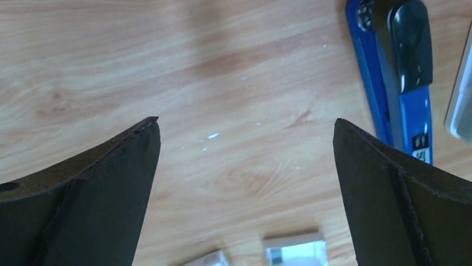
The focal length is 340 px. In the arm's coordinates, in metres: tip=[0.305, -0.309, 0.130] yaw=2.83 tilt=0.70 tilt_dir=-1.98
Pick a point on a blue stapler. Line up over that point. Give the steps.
Blue stapler: at (385, 13)
Going straight down, the gripper lands at: (233, 77)
Gap right in the picture ≈ 0.093 m
Gap up in the picture ≈ 0.050 m
Picture right, in the arm's axes = (cos(yaw), sin(yaw)) = (cos(2.83), sin(2.83)) = (-0.952, 0.307)
Picture up, in the arm's axes = (-sin(yaw), cos(yaw)) = (-0.307, -0.952)
Move = gap right × picture right + gap up × picture up = 0.093 × (-0.952, 0.307) + 0.050 × (-0.307, -0.952) = (-0.104, -0.019) m
Target = tip + move = (0.305, -0.309) + (-0.104, -0.019) = (0.201, -0.328) m
Distance to move = √((-0.104)² + (-0.019)²) = 0.106 m
Already lined up (within 0.02 m)? 0.106 ≥ 0.02, so no
